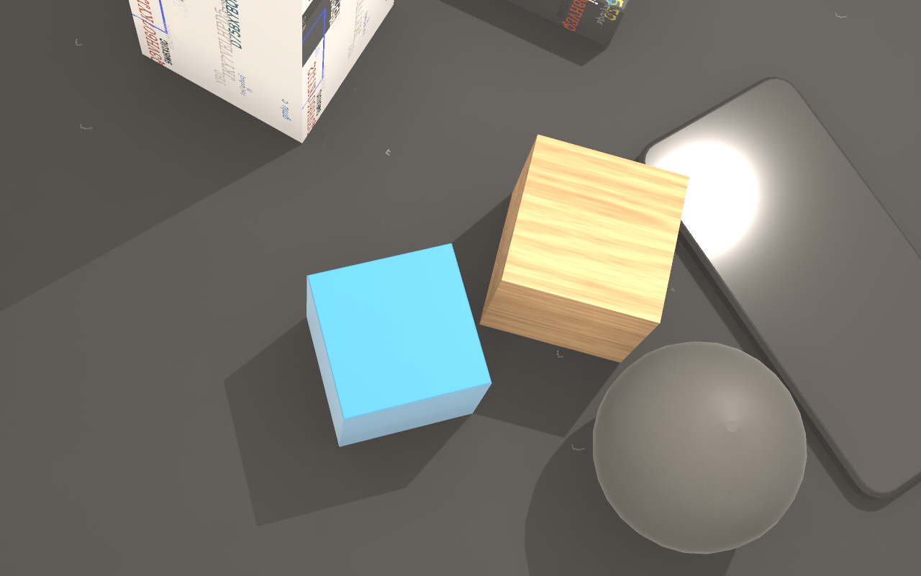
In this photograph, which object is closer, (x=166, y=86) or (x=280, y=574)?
(x=280, y=574)

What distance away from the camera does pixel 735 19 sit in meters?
0.486

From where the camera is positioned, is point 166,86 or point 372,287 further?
point 166,86

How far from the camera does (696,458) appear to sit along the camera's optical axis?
0.366 m

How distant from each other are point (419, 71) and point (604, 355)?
0.125 metres

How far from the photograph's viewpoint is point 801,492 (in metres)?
0.433

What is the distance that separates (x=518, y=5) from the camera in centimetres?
47.5

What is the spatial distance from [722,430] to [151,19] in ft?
0.751

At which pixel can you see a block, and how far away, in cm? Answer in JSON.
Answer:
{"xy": [396, 343], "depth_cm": 38.3}

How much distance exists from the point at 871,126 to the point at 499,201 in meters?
0.149

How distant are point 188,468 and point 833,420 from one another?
0.220 m

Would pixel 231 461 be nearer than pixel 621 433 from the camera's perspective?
No

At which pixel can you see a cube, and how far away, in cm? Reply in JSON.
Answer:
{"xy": [586, 250], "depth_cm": 39.5}

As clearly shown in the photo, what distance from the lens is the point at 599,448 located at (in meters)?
0.390

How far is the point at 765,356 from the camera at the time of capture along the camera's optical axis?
0.441 metres

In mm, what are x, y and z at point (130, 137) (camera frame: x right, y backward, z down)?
(-116, -442, -53)

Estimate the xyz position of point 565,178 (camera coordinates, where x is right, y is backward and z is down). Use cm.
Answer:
(3.3, -40.1, -3.5)

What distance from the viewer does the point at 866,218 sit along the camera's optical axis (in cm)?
45.8

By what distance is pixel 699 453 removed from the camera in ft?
1.201
